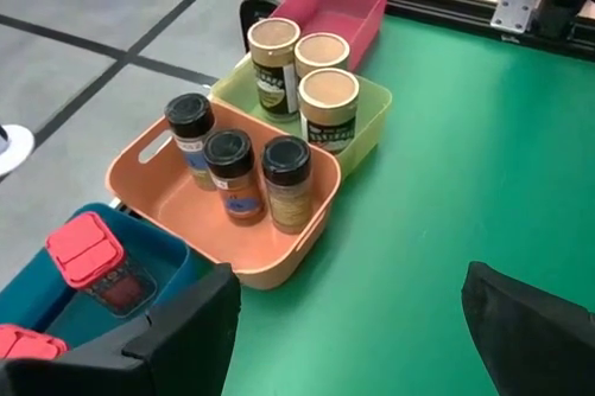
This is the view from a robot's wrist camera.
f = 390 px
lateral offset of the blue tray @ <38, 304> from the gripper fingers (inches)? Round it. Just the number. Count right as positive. -10
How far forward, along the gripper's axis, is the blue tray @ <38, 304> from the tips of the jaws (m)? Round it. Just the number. 0.20
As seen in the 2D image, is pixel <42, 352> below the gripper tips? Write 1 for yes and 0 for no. 1
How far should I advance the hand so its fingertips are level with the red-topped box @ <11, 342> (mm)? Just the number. 135
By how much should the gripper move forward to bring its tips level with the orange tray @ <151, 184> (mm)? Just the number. 310
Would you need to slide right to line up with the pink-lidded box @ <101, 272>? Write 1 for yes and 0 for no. 0
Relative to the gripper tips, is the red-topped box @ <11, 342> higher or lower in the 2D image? lower
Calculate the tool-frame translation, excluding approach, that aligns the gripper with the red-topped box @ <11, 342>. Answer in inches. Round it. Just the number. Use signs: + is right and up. (-9, -5)
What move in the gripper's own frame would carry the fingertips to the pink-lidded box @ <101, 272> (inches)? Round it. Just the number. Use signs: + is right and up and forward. (-7, -4, 7)
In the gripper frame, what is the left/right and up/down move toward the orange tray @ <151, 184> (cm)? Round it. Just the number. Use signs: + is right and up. (-19, -5)
